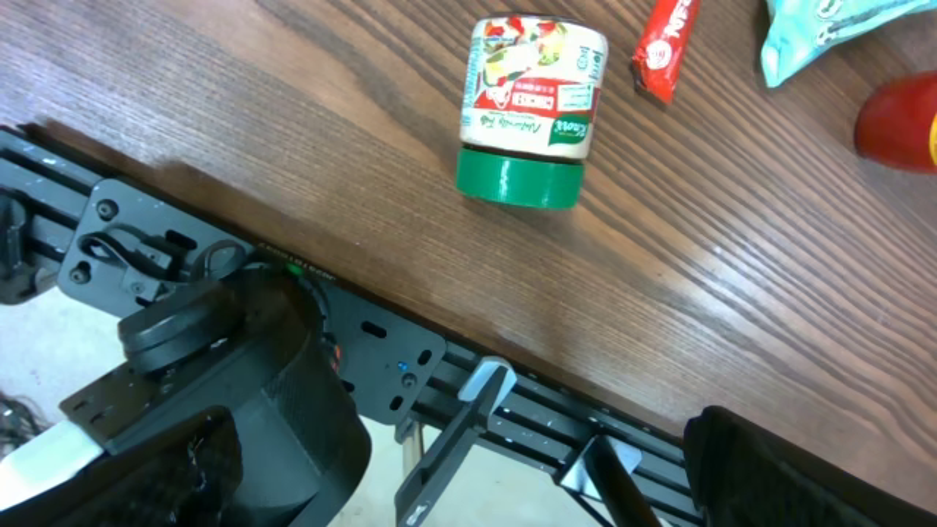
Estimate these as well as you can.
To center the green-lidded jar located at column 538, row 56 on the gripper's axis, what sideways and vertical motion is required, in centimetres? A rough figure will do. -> Go 3 cm right and 6 cm up.
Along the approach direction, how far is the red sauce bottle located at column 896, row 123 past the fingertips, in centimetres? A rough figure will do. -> Roughly 23 cm.
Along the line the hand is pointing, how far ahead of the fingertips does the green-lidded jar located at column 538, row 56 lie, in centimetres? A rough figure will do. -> It's 16 cm.
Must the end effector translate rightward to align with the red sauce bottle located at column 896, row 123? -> yes
